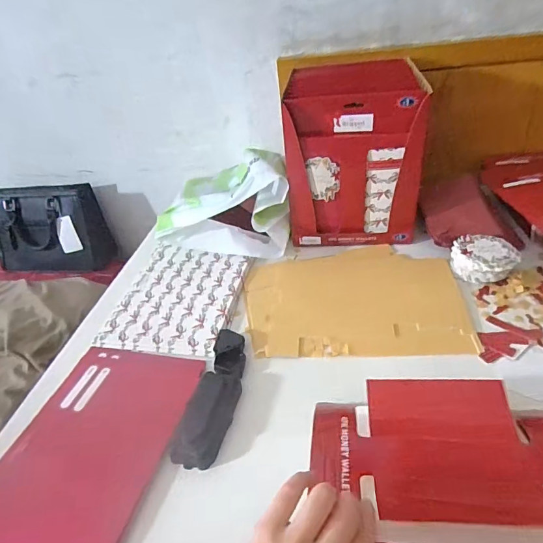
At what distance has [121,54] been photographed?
0.816m

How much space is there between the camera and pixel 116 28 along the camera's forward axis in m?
0.791

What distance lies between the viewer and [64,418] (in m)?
0.477

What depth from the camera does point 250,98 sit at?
0.827m

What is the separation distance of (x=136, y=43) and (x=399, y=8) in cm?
49.7

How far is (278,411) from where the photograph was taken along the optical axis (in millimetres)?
456

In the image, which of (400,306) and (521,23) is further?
(521,23)

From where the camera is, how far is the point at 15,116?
949mm

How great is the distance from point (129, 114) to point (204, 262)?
42.6 centimetres

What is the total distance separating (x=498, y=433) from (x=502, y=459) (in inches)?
1.01

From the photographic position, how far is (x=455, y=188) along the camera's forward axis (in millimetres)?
729

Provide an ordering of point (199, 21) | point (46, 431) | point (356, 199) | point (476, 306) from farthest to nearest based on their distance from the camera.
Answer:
1. point (199, 21)
2. point (356, 199)
3. point (476, 306)
4. point (46, 431)

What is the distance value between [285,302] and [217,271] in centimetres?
14.1

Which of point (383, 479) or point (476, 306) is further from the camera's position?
point (476, 306)

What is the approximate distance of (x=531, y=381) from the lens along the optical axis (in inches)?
17.84

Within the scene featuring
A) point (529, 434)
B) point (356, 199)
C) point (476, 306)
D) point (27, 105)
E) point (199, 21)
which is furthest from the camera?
point (27, 105)

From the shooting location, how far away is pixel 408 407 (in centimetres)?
39.0

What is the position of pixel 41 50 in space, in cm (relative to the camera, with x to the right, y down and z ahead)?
(-47.9, -46.0, 84.9)

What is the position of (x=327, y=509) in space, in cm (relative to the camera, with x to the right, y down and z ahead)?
(3.6, 15.3, 26.2)

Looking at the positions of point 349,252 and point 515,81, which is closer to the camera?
point 349,252

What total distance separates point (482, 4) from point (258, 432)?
77.5cm

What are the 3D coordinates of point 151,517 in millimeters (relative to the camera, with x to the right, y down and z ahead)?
(-114, 233, 386)

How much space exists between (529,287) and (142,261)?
611 mm
